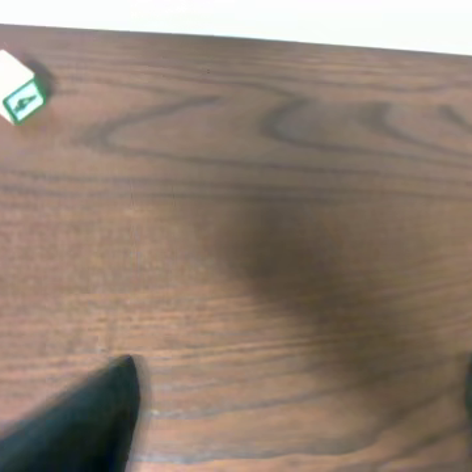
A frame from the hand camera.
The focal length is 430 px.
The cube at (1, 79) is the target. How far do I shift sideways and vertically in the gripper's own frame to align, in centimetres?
left by 19.9; up by 4.8
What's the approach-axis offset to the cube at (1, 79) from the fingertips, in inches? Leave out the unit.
9.0
